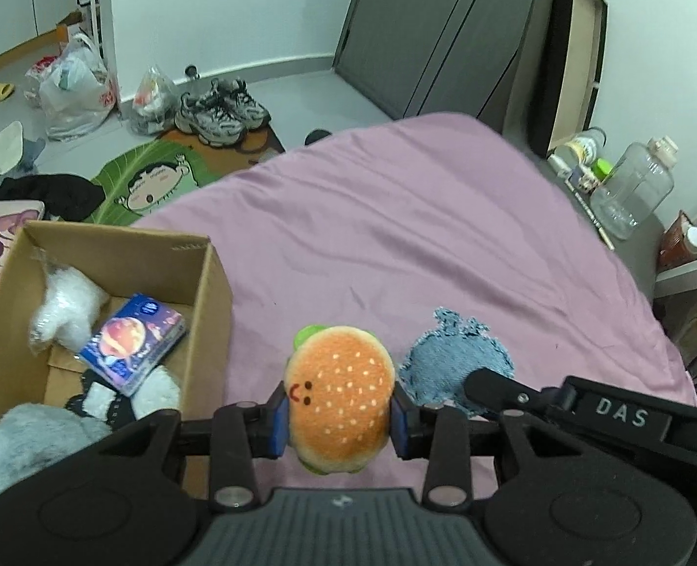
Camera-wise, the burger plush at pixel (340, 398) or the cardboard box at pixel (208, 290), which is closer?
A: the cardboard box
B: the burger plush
B: the burger plush
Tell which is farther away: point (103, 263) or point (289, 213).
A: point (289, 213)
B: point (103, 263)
A: point (289, 213)
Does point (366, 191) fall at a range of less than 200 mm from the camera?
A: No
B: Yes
A: No
